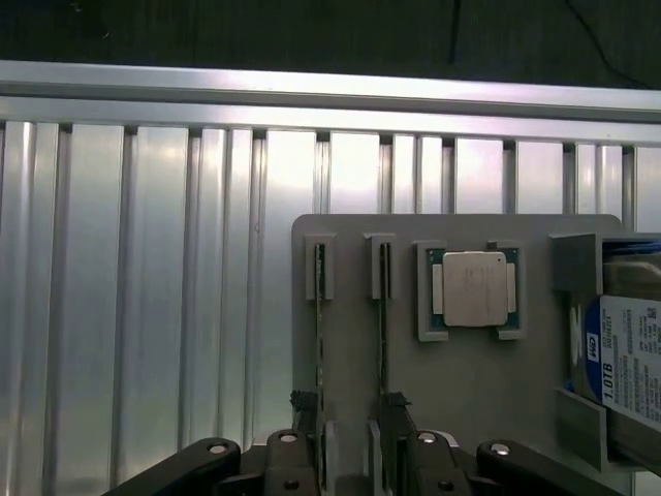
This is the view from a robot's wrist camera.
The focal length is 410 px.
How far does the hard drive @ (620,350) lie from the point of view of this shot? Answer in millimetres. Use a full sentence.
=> From the viewpoint of this photo, the hard drive @ (620,350) is 204 millimetres away.
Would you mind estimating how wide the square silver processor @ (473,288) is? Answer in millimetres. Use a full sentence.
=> The true width of the square silver processor @ (473,288) is 38 millimetres.
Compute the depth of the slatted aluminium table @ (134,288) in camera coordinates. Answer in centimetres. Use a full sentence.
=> The slatted aluminium table @ (134,288) appears at a camera distance of 24.7 centimetres.
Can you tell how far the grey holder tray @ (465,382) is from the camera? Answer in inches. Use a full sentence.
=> The grey holder tray @ (465,382) sits 9.6 inches from the camera.
